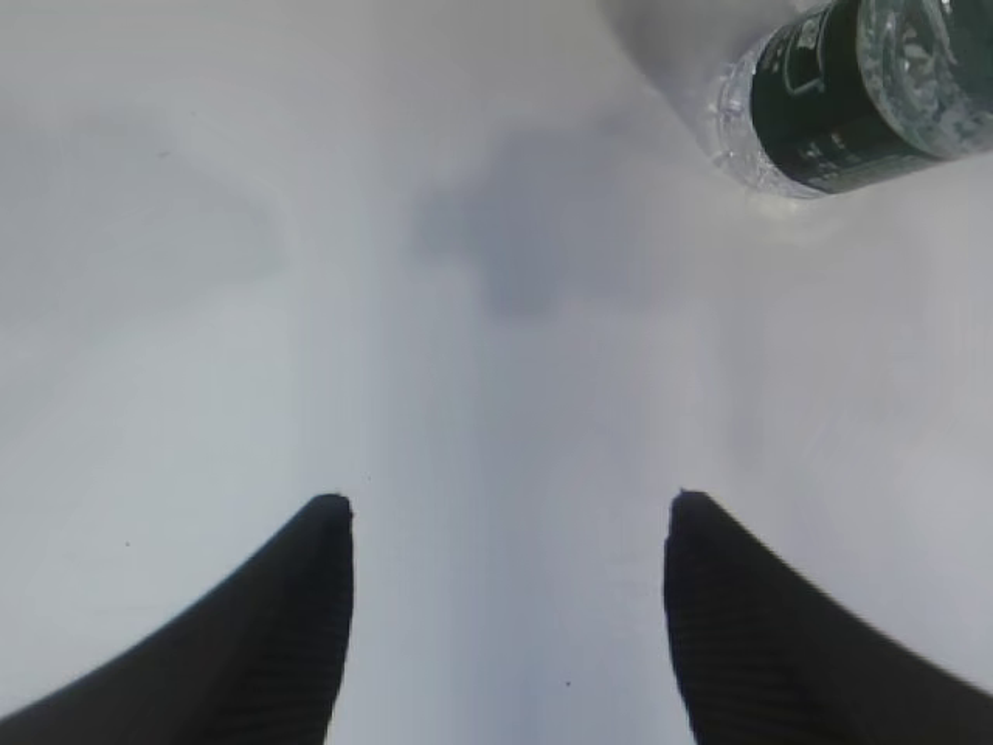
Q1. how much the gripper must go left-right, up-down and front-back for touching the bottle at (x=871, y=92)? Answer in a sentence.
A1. Travel 87 mm to the right, 64 mm up and 95 mm forward.

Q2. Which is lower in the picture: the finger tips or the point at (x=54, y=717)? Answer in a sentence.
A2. The point at (x=54, y=717) is lower in the picture.

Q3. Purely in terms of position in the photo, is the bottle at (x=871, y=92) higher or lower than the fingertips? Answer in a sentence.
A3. The bottle at (x=871, y=92) is higher in the photo.

